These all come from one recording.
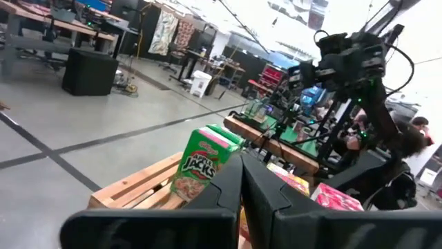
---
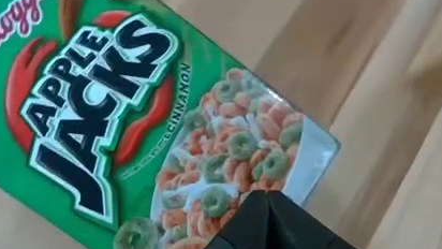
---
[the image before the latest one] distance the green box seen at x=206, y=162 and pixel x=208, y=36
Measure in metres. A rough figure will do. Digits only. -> 5.5
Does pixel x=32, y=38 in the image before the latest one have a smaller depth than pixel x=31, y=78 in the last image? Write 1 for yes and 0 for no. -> 0
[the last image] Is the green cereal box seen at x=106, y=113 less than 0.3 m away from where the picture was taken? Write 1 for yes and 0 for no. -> 1
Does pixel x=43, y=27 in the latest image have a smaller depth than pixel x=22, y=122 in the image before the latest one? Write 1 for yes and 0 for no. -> 1
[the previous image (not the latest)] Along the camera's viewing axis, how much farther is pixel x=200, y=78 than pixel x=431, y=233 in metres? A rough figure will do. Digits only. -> 5.2
